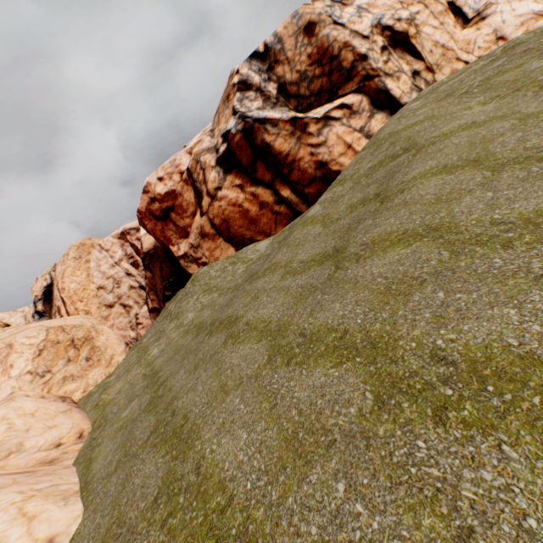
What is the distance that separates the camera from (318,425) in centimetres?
374

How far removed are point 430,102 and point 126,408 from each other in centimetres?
2194

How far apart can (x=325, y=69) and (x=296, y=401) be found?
23.0m

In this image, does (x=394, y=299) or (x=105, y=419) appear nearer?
(x=394, y=299)

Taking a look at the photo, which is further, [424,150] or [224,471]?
[424,150]

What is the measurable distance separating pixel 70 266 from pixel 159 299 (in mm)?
37507

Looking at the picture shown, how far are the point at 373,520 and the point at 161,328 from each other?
21.7 m

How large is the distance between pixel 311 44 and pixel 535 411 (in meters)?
25.1

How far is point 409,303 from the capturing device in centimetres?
460

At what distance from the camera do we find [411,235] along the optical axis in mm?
6195

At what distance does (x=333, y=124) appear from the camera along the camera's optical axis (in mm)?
18766

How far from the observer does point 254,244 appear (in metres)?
22.7

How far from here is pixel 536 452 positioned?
2236 millimetres

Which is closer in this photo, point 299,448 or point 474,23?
point 299,448

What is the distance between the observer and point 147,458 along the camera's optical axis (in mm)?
6266

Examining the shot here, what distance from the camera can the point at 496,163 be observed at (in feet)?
21.7

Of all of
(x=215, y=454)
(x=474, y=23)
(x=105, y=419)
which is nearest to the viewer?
(x=215, y=454)

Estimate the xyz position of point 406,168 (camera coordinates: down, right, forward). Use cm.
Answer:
(-377, 495, 993)

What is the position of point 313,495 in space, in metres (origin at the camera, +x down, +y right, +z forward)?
(2.48, 0.47, 3.02)

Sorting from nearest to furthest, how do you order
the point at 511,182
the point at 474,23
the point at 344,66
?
1. the point at 511,182
2. the point at 344,66
3. the point at 474,23

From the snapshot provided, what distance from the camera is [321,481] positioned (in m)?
3.09

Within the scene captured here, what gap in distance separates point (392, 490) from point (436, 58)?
1066 inches

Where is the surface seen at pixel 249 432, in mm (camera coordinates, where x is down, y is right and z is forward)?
(2700, -363, 4559)
